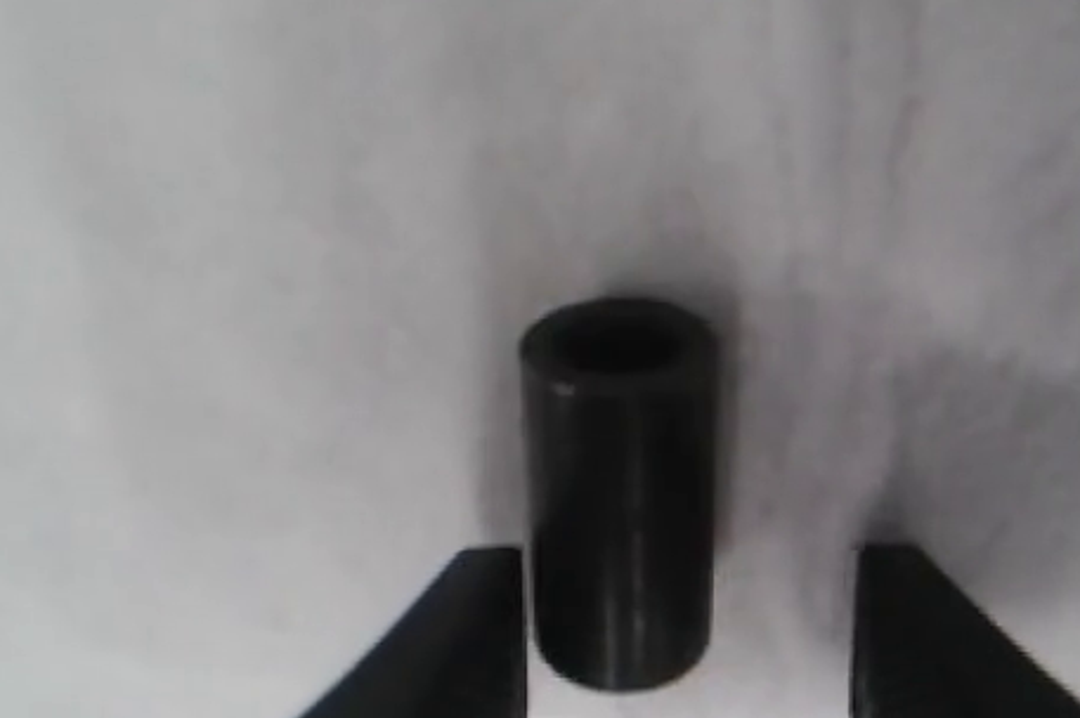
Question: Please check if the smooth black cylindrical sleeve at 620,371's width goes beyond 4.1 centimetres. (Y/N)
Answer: N

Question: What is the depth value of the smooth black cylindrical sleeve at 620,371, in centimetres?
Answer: 11.0 centimetres

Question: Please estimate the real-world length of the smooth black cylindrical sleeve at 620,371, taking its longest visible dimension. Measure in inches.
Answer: 1.5 inches

